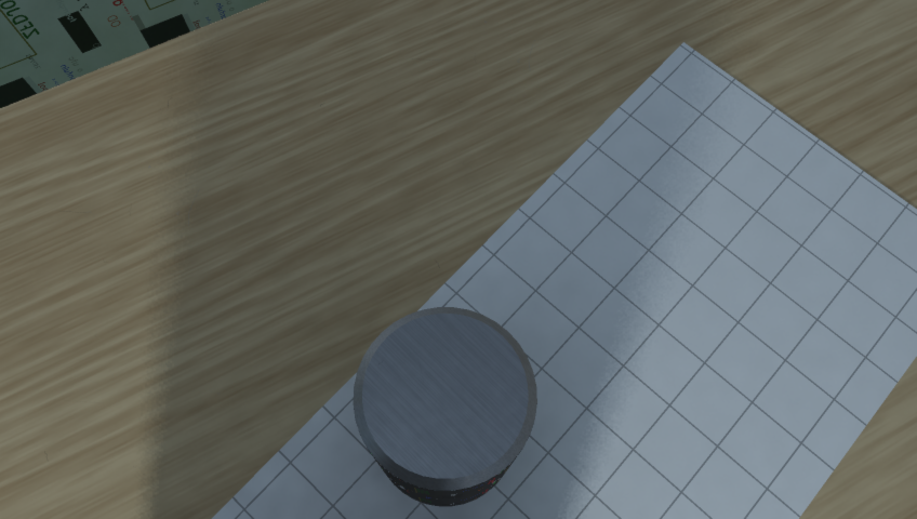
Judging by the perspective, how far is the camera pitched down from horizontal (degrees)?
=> 69 deg.
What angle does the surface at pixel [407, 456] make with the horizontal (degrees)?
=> 0 deg.
